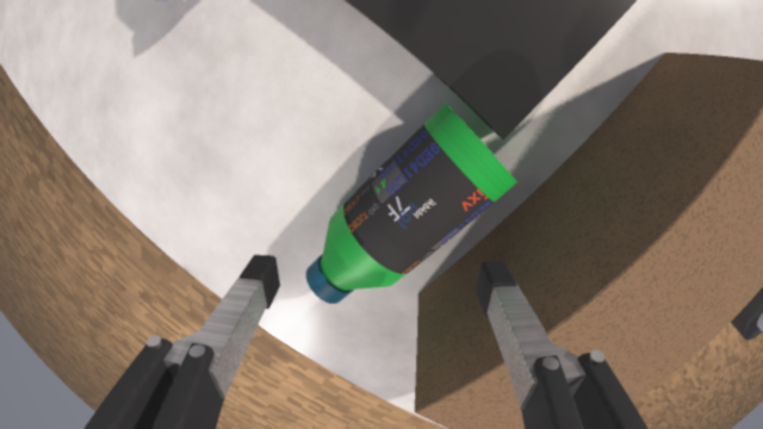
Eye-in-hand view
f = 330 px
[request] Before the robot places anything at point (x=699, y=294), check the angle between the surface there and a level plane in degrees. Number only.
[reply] 0
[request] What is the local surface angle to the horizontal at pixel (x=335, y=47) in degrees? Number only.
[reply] 0
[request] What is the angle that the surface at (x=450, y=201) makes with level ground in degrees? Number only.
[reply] 7
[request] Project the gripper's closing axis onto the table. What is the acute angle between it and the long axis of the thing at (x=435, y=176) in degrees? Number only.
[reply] 48
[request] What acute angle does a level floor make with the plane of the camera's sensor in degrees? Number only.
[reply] 25
